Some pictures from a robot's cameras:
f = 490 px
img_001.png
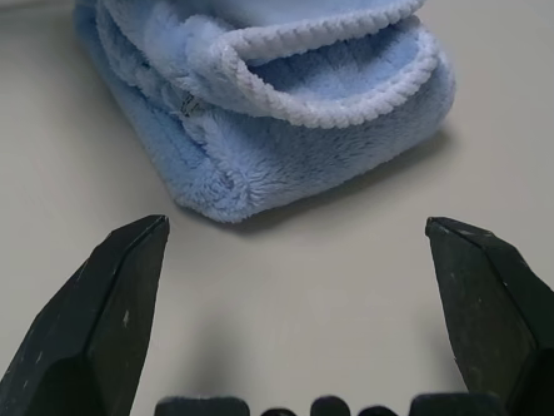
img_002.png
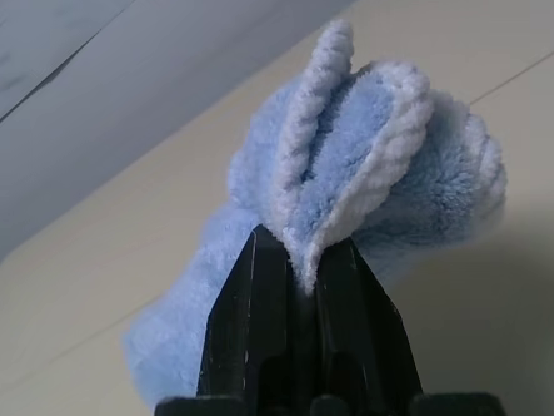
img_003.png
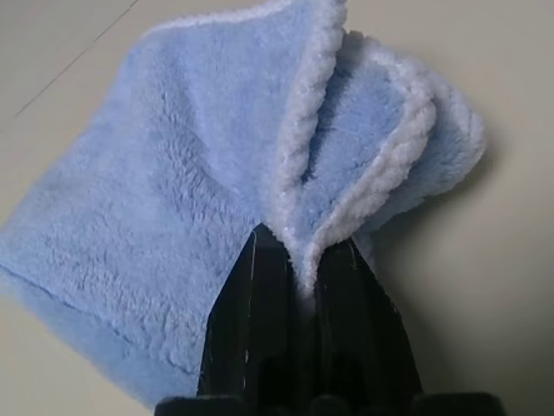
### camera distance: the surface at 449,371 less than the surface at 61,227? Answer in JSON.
{"estimate": true}

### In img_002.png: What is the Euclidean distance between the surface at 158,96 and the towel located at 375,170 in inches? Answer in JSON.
{"estimate_in": 37.5}

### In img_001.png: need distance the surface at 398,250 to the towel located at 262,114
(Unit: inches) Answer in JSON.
{"estimate_in": 3.2}

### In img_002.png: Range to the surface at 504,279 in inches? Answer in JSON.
{"estimate_in": 9.7}

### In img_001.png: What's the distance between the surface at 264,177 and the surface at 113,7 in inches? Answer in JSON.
{"estimate_in": 3.6}

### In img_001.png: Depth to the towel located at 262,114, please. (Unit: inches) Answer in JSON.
{"estimate_in": 6.2}

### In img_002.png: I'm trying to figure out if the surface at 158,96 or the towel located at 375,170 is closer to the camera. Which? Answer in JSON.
{"estimate": "towel located at 375,170"}

